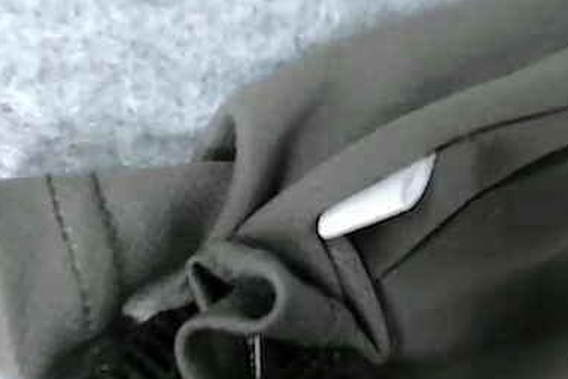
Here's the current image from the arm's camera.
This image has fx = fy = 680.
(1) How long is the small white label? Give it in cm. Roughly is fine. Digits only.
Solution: 2
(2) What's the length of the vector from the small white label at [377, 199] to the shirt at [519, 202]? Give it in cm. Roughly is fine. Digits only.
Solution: 3
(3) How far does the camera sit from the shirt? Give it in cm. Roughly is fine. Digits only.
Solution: 13
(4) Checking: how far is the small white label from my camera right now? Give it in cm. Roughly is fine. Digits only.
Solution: 12
